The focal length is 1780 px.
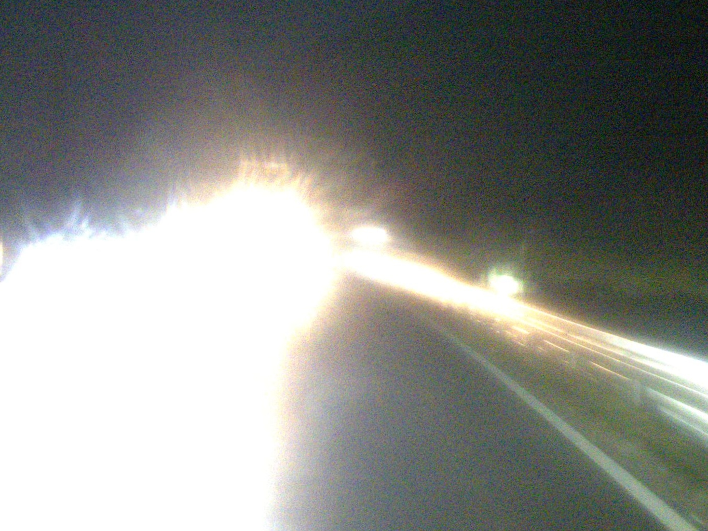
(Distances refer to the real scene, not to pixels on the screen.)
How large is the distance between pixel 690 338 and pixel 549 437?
7650 mm

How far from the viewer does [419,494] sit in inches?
431

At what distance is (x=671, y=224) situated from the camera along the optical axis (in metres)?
37.3

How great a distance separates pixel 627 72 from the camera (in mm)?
56947

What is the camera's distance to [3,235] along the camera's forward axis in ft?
121

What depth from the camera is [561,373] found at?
19378 mm

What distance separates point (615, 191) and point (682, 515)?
139 ft

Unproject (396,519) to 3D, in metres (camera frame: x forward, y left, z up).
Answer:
(9.93, -0.24, -1.41)

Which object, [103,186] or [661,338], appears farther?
[103,186]

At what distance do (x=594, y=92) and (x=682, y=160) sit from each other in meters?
28.9

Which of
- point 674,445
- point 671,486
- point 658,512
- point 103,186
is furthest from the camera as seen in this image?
point 103,186

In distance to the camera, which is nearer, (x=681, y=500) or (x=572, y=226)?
(x=681, y=500)

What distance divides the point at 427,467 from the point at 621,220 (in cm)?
3338

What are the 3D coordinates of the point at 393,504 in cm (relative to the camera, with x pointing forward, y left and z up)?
(1058, -23, -142)

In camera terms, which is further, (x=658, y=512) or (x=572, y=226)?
(x=572, y=226)

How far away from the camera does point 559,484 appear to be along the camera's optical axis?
1139cm

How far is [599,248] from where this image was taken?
40952mm

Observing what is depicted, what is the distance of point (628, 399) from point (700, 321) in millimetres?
6906

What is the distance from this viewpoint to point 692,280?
2733 cm

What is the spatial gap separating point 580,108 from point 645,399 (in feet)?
171

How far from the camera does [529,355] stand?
2242 cm

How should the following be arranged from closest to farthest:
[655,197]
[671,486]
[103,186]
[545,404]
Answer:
[671,486] → [545,404] → [655,197] → [103,186]

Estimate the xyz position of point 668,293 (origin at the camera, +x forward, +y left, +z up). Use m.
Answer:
(27.91, -4.95, -0.43)
